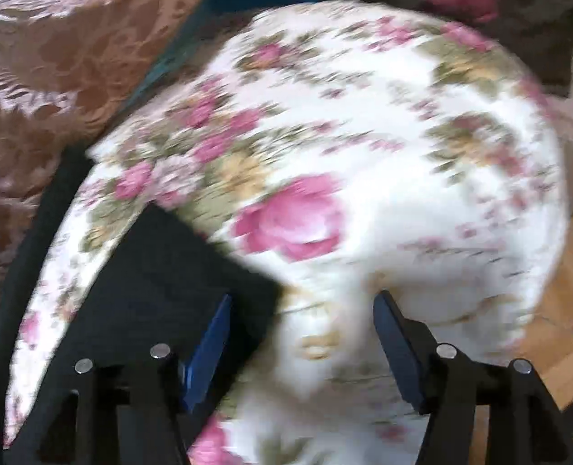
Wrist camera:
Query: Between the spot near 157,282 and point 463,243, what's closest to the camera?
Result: Point 463,243
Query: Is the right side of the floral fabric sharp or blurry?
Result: Somewhat blurry
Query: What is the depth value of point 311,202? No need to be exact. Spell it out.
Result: Eighteen centimetres
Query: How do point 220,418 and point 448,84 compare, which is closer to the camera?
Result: Point 220,418
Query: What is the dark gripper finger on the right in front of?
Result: The white floral fabric
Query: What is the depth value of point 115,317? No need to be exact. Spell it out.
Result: Seventeen centimetres
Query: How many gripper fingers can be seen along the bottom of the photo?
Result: There are two gripper fingers.
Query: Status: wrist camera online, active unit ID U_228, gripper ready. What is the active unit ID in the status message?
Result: U_228
